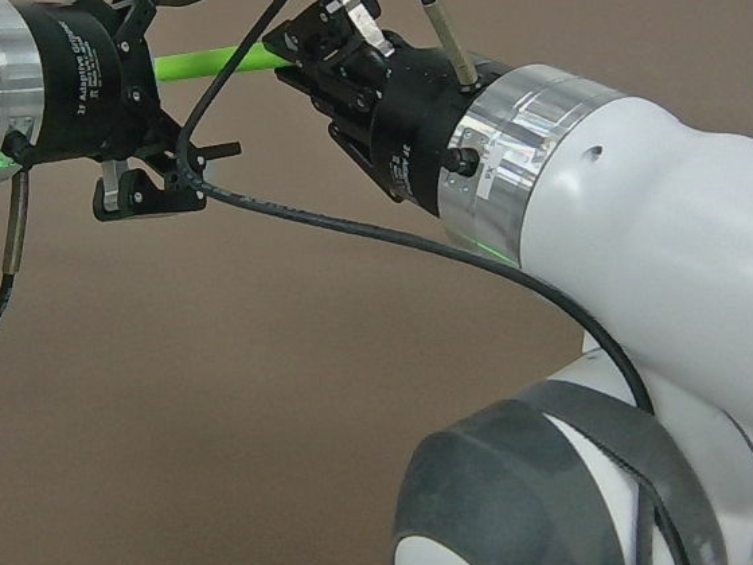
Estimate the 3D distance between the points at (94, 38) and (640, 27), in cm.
64.2
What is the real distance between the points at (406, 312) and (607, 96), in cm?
53.6
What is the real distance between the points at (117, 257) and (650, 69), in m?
0.545
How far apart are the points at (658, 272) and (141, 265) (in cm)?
63.0
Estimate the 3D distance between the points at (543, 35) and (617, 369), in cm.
61.4
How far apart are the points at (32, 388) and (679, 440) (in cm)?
66.9
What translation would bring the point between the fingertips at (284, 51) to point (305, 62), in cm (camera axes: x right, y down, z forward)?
1.3, 1.3, -5.3
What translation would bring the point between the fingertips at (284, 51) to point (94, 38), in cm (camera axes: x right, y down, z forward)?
-8.4, 0.8, -11.1
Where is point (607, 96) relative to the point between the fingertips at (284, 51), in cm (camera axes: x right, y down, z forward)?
13.0, 4.1, -18.5
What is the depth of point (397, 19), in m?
0.904
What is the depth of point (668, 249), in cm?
29.8
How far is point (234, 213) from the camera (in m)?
0.879
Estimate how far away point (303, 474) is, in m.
0.843
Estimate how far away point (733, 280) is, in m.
0.282
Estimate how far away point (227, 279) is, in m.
0.863
